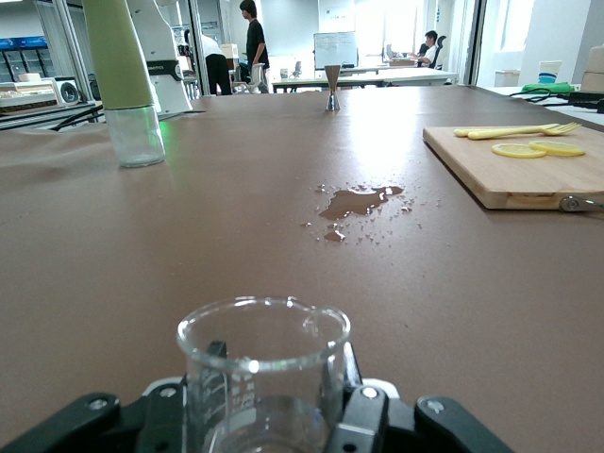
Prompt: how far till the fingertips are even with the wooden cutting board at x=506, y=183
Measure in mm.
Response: 181 millimetres from the fingertips.

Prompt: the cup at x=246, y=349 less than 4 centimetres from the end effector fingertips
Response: Yep.

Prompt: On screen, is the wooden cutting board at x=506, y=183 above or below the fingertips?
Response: In the photo, the wooden cutting board at x=506, y=183 is above the fingertips.

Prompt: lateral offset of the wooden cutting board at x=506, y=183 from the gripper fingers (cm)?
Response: About 20.0 centimetres to the right.

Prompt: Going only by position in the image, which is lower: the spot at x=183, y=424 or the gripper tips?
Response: The spot at x=183, y=424 is lower in the image.

